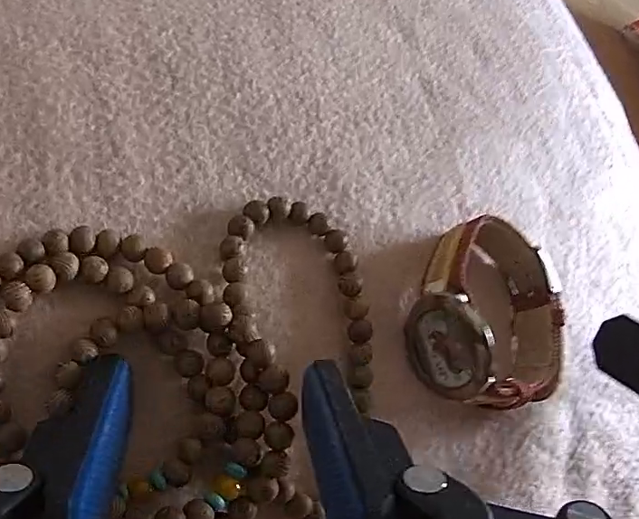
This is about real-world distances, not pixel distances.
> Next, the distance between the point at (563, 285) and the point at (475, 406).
Around 7.6cm.
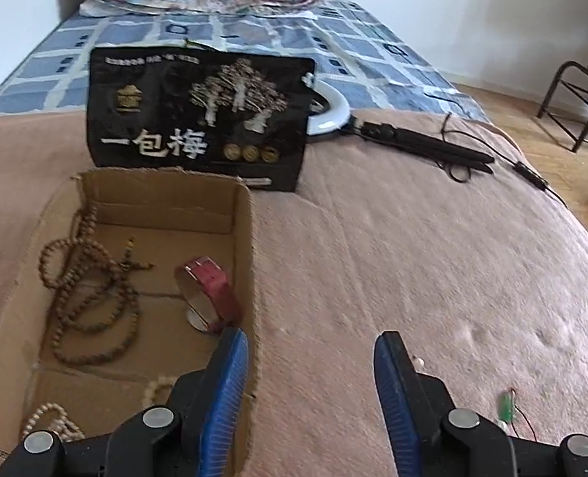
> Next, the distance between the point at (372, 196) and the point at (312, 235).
Around 11.2cm.
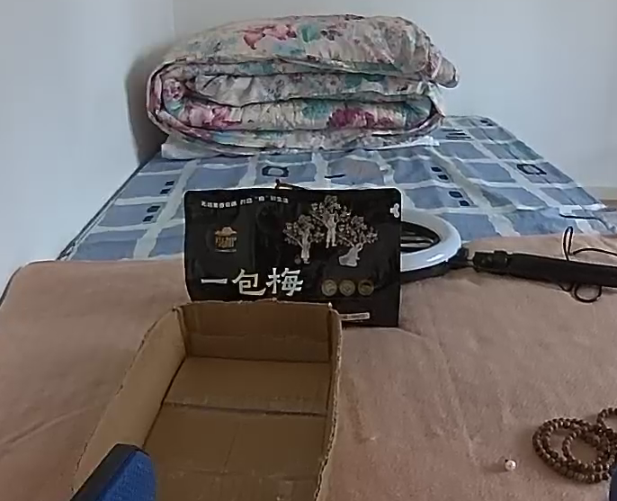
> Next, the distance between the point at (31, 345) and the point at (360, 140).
Around 96.5cm.
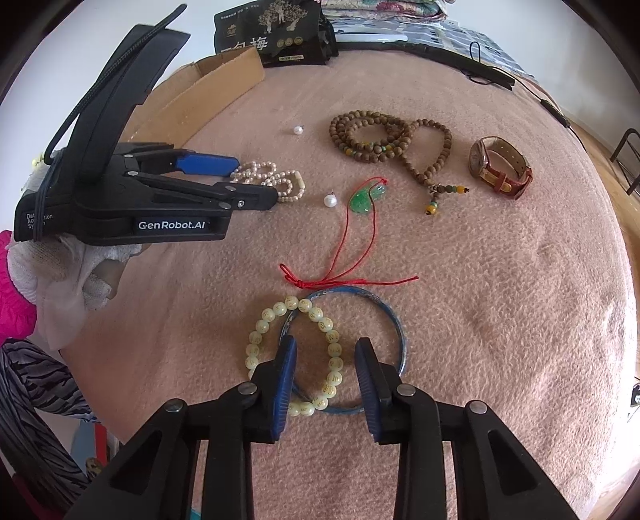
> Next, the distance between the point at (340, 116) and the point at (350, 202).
Around 10.9cm.
